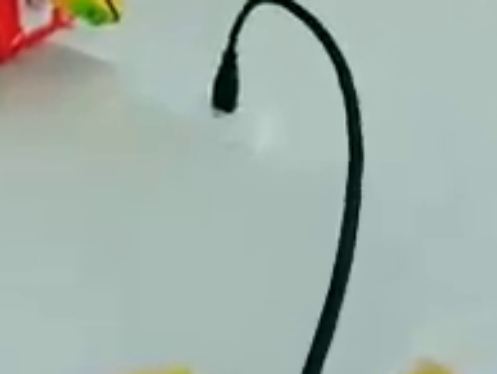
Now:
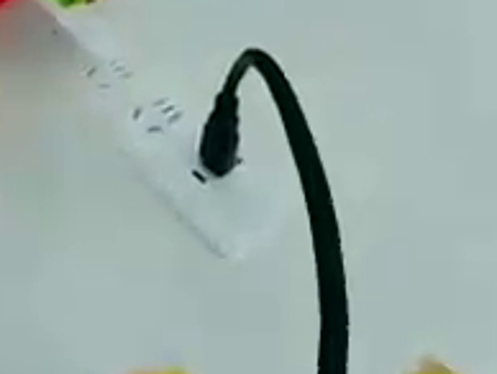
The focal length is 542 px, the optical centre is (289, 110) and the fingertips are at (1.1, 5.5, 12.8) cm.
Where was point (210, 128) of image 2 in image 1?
[219, 78]
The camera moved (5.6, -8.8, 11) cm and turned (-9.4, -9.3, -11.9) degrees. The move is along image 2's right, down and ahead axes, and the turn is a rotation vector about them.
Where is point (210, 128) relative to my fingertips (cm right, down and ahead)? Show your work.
In image 1: (219, 78)
Lens distortion: small
Corrected for the turn = (219, 78) rotated by (9.4, 9.3, 11.9) degrees = (324, -17)
Disparity in y = -17 - 128 = -145 px
Pixels from centre = -17 - 110 = -127 px
Depth = (focal length * move down - pixels from centre * move ahead) / disparity = (542 * (-8.8) - (-127) * 11) / (-145) = (-4769.6 - (-1397)) / (-145) = -3372.6 / (-145) = 23.3 cm
Right of the camera = (x - centre x) * depth / focal length = (210 - 289) * 23.3 / 542 = -3.4 cm
Down from the camera = (y - centre y) * depth / focal length = (128 - 110) * 23.3 / 542 = 0.8 cm
From the fingertips = (right, down, depth) - fingertips = (-3.4, 0.8, 23.3) - (1.1, 5.5, 12.8) = (-4.5, -4.7, 10.5) cm
Is that point where the fingertips would close? no
